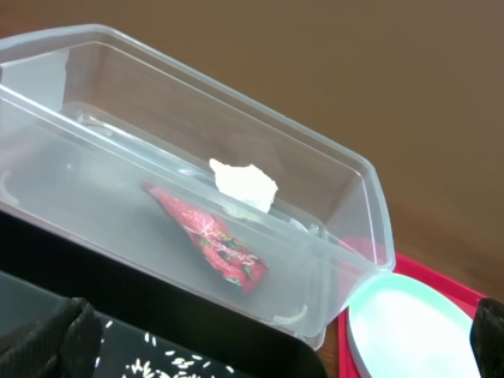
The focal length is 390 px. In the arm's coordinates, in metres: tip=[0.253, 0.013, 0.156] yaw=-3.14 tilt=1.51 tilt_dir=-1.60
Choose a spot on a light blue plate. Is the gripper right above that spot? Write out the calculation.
Light blue plate: pixel (409, 328)
Going straight down, the gripper lands: below the picture
Offset right in the picture: about 0.216 m
Offset up in the picture: about 0.193 m
Picture right, in the arm's axes = (cos(yaw), sin(yaw)) = (cos(-3.14), sin(-3.14)) = (-1.000, -0.002)
Picture up, in the arm's axes = (-sin(yaw), cos(yaw)) = (0.002, -1.000)
Move = offset right * picture right + offset up * picture up = 0.216 * (-1.000, -0.002) + 0.193 * (0.002, -1.000) = (-0.216, -0.193) m
Target = tip + move = (0.253, 0.013) + (-0.216, -0.193) = (0.037, -0.180) m
Distance to move = sqrt((-0.216)^2 + (-0.193)^2) = 0.290 m
Lined up (within 0.02 m)? 0.290 >= 0.02, so no
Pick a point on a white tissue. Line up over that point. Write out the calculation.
White tissue: pixel (244, 184)
Going straight down, the gripper lands: below the picture
Offset right in the picture: about 0.014 m
Offset up in the picture: about 0.259 m
Picture right, in the arm's axes = (cos(yaw), sin(yaw)) = (cos(-3.14), sin(-3.14)) = (-1.000, -0.002)
Picture up, in the arm's axes = (-sin(yaw), cos(yaw)) = (0.002, -1.000)
Move = offset right * picture right + offset up * picture up = 0.014 * (-1.000, -0.002) + 0.259 * (0.002, -1.000) = (-0.013, -0.259) m
Target = tip + move = (0.253, 0.013) + (-0.013, -0.259) = (0.240, -0.246) m
Distance to move = sqrt((-0.013)^2 + (-0.259)^2) = 0.259 m
Already lined up (within 0.02 m)? 0.259 >= 0.02, so no
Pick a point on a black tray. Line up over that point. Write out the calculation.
Black tray: pixel (17, 268)
Going straight down, the gripper lands: below the picture
Offset right in the picture: about -0.110 m
Offset up in the picture: about 0.118 m
Picture right, in the arm's axes = (cos(yaw), sin(yaw)) = (cos(-3.14), sin(-3.14)) = (-1.000, -0.002)
Picture up, in the arm's axes = (-sin(yaw), cos(yaw)) = (0.002, -1.000)
Move = offset right * picture right + offset up * picture up = -0.110 * (-1.000, -0.002) + 0.118 * (0.002, -1.000) = (0.110, -0.118) m
Target = tip + move = (0.253, 0.013) + (0.110, -0.118) = (0.363, -0.105) m
Distance to move = sqrt(0.110^2 + (-0.118)^2) = 0.161 m
Already lined up (within 0.02 m)? 0.161 >= 0.02, so no
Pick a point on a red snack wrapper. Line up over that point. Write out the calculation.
Red snack wrapper: pixel (233, 262)
Going straight down, the gripper lands: below the picture
Offset right in the picture: about 0.017 m
Offset up in the picture: about 0.149 m
Picture right, in the arm's axes = (cos(yaw), sin(yaw)) = (cos(-3.14), sin(-3.14)) = (-1.000, -0.002)
Picture up, in the arm's axes = (-sin(yaw), cos(yaw)) = (0.002, -1.000)
Move = offset right * picture right + offset up * picture up = 0.017 * (-1.000, -0.002) + 0.149 * (0.002, -1.000) = (-0.017, -0.149) m
Target = tip + move = (0.253, 0.013) + (-0.017, -0.149) = (0.236, -0.136) m
Distance to move = sqrt((-0.017)^2 + (-0.149)^2) = 0.150 m
Already lined up (within 0.02 m)? 0.150 >= 0.02, so no
